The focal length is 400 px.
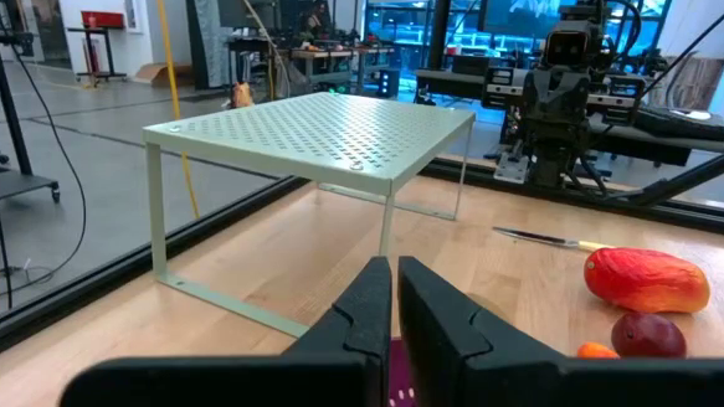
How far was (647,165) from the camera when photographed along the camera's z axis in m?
0.991

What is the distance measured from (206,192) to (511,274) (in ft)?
8.475

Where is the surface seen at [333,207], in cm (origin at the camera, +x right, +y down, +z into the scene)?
(-4.2, 0.6, 58.4)

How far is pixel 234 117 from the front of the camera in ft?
1.317

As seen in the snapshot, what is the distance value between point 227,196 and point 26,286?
122.2 centimetres

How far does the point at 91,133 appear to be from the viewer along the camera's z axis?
383.9cm

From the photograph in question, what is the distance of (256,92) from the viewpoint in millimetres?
4521

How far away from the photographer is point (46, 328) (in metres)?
0.320

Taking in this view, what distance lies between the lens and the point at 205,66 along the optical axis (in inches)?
197.25

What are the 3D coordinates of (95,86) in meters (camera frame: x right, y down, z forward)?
(-3.666, -1.610, 5.360)

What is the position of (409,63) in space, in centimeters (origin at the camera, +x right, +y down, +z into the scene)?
(53.0, -158.0, 454.0)

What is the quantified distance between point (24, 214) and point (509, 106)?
2771 millimetres

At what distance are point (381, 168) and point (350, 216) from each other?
11.26 inches

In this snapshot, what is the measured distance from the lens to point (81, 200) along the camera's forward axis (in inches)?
97.47

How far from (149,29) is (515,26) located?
538.4cm

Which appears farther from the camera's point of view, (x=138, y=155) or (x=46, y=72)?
(x=46, y=72)

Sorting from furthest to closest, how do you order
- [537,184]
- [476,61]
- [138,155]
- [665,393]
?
[138,155] → [476,61] → [537,184] → [665,393]

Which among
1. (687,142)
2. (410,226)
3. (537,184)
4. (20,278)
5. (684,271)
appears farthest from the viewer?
(20,278)

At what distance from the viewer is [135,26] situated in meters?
5.013

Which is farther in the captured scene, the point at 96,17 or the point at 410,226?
the point at 96,17

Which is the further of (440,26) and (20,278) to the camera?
(20,278)

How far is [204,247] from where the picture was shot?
454 millimetres

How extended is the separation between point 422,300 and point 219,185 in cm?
298.9
